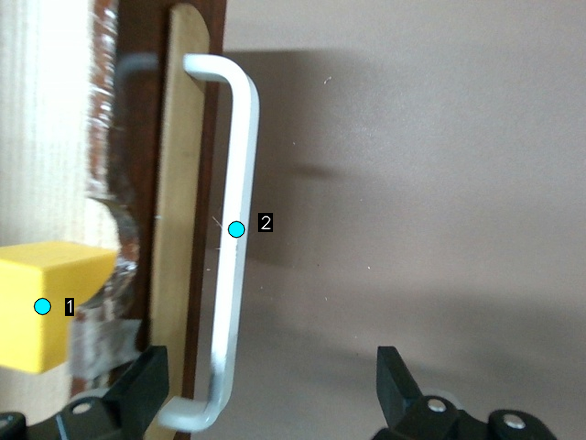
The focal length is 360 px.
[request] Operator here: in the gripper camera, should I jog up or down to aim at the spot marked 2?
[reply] That's a move up.
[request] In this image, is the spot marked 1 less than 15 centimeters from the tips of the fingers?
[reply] yes
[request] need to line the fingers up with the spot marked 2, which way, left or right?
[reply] That's left.
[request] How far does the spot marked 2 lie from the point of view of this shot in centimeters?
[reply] About 15.0 centimeters.
